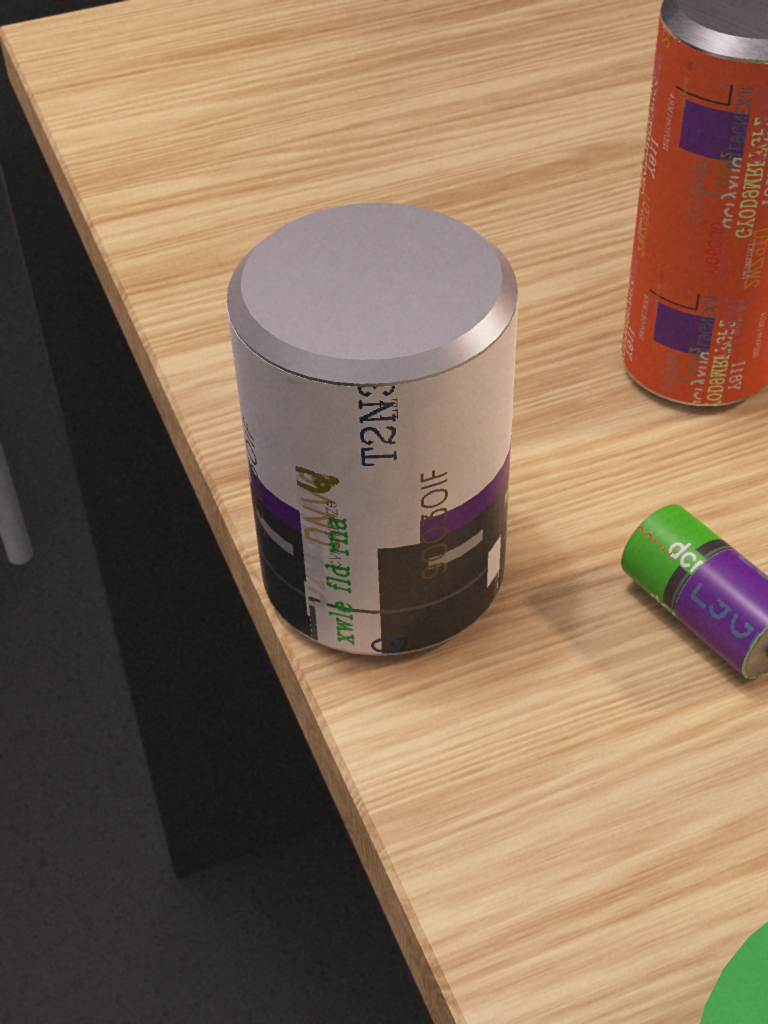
The z-distance from the camera to the can at pixel 377,421 is 35.2 cm.
Measured from the camera, pixel 661,396 is 49.1 cm away.
The distance from the camera to pixel 520,273 minus the distance to pixel 380,426 comes out to 19.6 cm.
